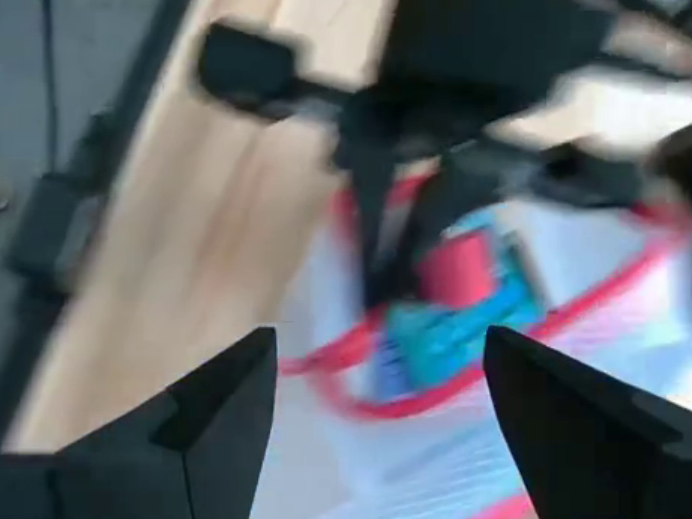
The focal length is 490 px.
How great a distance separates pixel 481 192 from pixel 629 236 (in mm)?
295

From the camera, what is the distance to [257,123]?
315 mm

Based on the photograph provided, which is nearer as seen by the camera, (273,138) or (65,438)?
(65,438)

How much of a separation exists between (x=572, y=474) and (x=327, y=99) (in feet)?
0.531

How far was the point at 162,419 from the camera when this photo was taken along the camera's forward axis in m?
0.064

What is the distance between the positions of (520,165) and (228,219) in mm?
171

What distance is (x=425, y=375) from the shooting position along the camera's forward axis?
0.268 m

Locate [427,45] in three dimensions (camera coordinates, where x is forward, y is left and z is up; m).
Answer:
(0.159, -0.026, 0.070)

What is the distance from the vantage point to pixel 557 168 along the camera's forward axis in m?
0.201

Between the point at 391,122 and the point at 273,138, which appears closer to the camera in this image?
the point at 391,122

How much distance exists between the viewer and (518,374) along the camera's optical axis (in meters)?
0.090

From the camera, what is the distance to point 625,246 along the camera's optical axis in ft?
1.359

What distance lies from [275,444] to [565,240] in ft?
0.892

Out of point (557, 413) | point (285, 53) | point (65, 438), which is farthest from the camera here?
point (65, 438)

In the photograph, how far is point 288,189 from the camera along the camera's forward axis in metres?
0.313

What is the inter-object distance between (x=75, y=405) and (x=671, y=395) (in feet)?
1.441

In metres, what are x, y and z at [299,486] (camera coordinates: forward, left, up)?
(0.273, 0.026, -0.128)

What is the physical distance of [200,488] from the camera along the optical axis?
0.200 feet

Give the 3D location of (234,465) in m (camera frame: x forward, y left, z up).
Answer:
(0.076, 0.018, -0.032)

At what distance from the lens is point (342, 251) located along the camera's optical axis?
0.318 meters

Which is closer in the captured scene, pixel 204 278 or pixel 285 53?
pixel 285 53

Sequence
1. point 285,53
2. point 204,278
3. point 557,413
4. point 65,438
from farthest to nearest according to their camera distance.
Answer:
point 204,278 → point 65,438 → point 285,53 → point 557,413

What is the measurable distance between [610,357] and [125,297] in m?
0.354
